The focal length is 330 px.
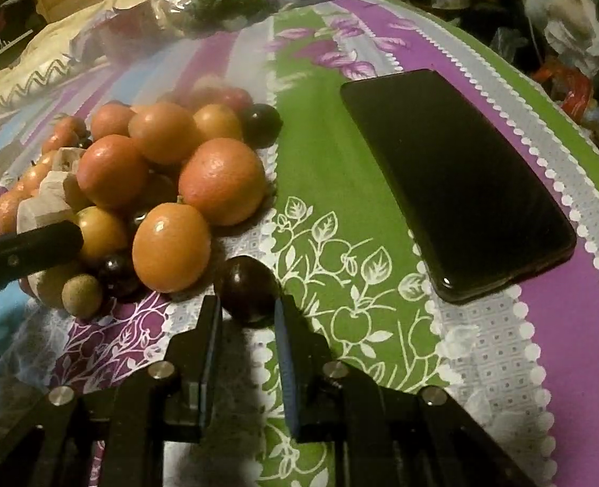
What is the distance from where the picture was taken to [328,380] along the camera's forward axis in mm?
78

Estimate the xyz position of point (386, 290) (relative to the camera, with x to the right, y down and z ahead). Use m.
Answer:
(0.033, 0.018, 0.120)

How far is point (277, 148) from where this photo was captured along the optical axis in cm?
18.5

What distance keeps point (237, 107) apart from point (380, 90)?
93 mm

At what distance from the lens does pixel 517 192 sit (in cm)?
12.5

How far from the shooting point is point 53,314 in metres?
0.15

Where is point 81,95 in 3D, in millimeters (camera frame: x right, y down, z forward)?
(-357, -252, 417)

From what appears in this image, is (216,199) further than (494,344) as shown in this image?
Yes

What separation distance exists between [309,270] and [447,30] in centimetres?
29.3

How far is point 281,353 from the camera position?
0.315ft

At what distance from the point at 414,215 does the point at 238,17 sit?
471 mm

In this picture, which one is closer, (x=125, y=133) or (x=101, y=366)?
(x=101, y=366)

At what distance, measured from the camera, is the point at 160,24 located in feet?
1.51

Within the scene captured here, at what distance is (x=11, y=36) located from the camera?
3.012ft

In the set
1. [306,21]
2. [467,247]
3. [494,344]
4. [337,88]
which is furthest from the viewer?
[306,21]

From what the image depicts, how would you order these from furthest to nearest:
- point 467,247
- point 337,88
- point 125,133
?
point 337,88
point 125,133
point 467,247

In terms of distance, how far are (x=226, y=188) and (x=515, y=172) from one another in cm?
14.0

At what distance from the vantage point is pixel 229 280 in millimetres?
114

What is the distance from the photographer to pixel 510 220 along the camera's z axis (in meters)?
0.12

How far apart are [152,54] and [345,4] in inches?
13.16

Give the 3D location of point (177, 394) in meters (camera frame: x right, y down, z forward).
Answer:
(-0.029, 0.039, 0.072)

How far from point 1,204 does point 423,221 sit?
0.23 metres

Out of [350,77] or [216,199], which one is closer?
[216,199]
